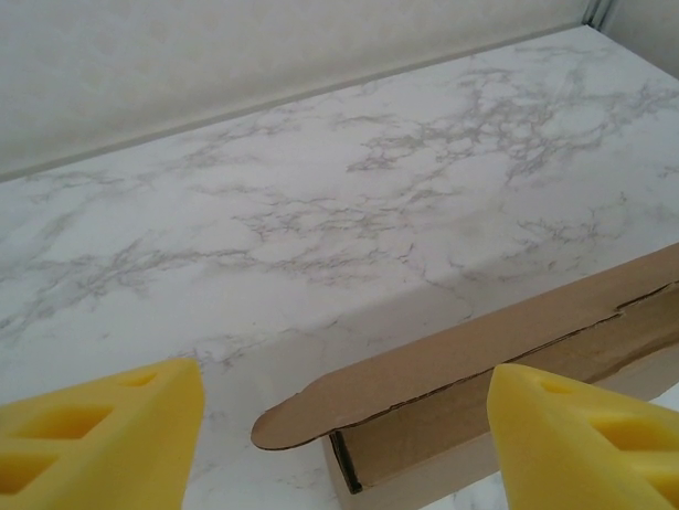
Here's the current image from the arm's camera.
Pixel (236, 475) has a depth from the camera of 13 in.
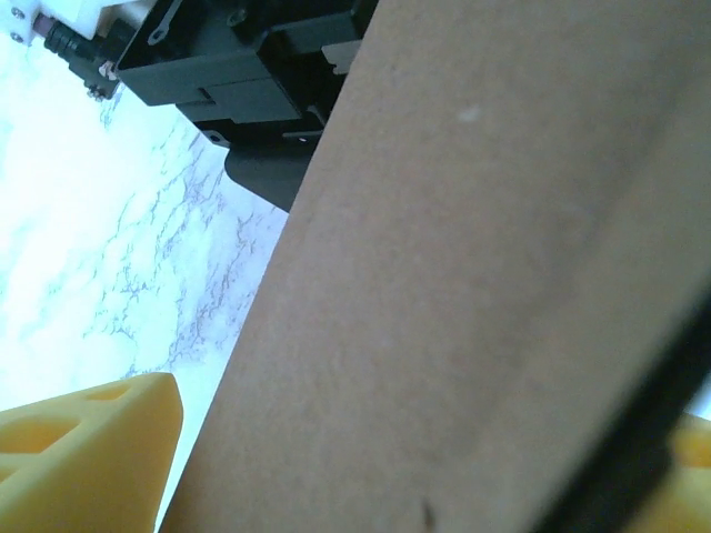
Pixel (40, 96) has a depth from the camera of 13 in.
